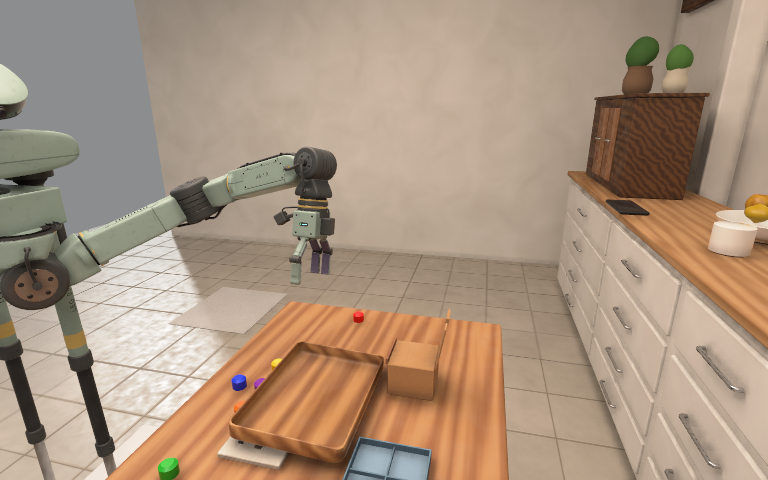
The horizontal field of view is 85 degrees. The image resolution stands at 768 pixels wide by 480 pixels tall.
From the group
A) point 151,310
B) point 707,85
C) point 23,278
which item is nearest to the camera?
point 23,278

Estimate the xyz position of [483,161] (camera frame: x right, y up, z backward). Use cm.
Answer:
(86.1, 67.9, -360.8)

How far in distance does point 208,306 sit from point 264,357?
2.224 m

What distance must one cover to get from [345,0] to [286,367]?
3.468m

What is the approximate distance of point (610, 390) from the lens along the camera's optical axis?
1857 mm

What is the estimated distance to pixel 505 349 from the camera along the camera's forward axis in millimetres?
2419

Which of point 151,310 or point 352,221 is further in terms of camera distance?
point 352,221

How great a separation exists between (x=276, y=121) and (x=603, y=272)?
3.089 meters

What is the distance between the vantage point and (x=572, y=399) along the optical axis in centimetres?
200.3

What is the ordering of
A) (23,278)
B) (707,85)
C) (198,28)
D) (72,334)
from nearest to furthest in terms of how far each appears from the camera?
(23,278), (72,334), (707,85), (198,28)

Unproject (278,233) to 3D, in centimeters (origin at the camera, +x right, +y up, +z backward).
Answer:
(-108.7, 6.7, -429.8)

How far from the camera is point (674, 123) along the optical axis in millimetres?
2033

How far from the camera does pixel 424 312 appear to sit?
285.9 cm

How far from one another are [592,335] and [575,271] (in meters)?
0.568

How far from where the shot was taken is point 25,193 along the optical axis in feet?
2.788

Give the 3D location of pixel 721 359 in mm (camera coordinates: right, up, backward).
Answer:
(847, -300, -1046)

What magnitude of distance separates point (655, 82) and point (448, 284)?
2.181m

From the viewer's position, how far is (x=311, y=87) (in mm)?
3773

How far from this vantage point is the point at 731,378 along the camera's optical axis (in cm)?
100.1

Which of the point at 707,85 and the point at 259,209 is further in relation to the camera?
the point at 259,209

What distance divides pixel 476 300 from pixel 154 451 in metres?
2.578

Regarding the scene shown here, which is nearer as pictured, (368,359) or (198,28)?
(368,359)

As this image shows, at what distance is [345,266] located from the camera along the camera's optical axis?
145.40 inches
